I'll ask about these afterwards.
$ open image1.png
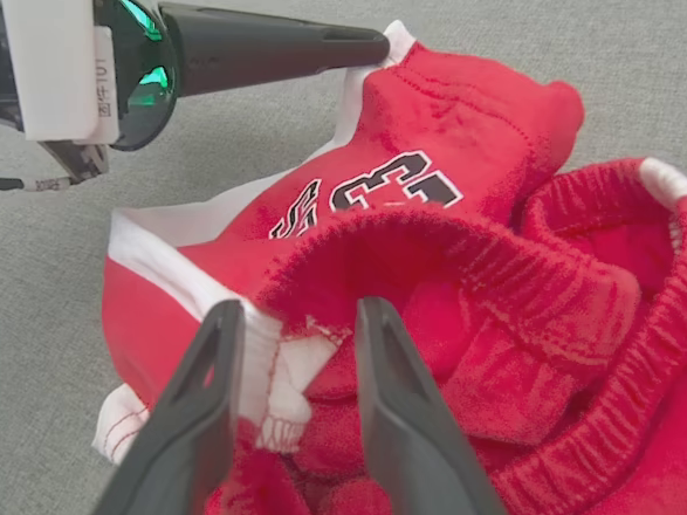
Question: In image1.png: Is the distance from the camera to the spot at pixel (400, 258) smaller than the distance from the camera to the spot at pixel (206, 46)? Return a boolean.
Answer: True

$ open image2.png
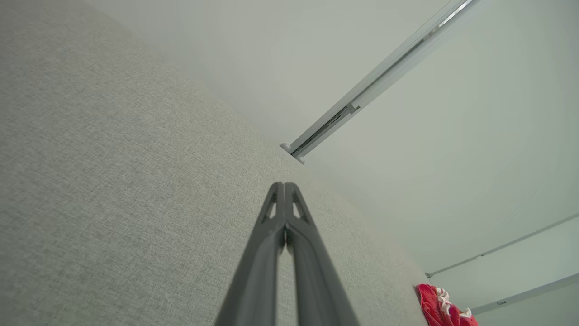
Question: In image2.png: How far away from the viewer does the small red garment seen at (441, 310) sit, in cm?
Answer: Roughly 45.5 cm

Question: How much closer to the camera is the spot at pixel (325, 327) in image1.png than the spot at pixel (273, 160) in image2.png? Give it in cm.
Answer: 27.1 cm

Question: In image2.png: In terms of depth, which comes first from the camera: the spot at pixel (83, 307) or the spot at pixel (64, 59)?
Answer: The spot at pixel (83, 307)

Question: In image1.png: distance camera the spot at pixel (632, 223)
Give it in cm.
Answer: Roughly 16.7 cm

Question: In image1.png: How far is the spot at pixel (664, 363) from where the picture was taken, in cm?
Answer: Roughly 12.5 cm

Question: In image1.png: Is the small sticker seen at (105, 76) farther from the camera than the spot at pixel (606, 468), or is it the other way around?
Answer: The small sticker seen at (105, 76)

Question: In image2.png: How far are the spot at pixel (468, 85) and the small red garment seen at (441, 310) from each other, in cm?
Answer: Roughly 63.5 cm

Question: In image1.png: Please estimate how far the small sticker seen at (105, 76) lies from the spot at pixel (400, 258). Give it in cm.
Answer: Roughly 9.7 cm

